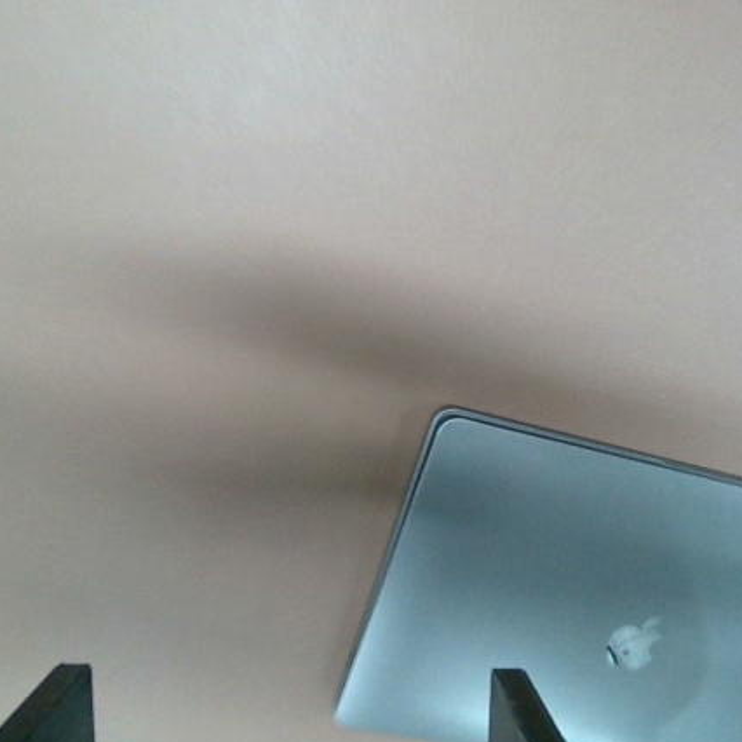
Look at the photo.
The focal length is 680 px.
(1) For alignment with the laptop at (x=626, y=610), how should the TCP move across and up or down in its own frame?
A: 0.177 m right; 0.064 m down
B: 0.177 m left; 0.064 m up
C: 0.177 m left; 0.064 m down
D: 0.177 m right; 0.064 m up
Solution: A
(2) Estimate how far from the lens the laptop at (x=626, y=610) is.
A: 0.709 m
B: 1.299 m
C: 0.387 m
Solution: C
